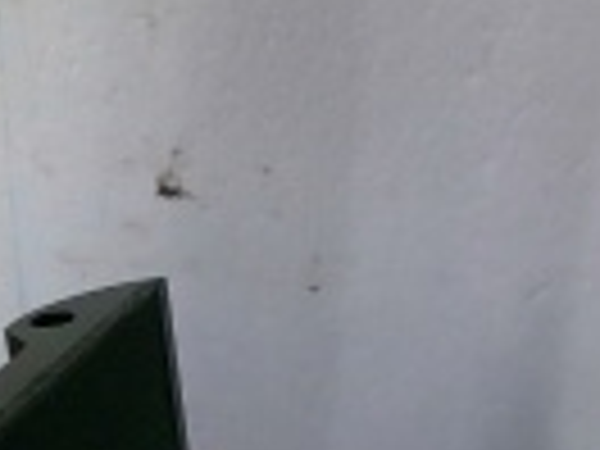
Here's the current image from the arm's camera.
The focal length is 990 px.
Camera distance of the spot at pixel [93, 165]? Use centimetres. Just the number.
26.4
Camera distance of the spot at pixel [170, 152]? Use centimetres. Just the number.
25.9
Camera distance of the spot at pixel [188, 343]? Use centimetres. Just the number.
27.0
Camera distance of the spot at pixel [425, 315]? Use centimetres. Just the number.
25.2
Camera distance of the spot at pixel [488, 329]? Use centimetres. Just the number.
24.9
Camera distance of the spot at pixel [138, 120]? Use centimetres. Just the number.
25.9
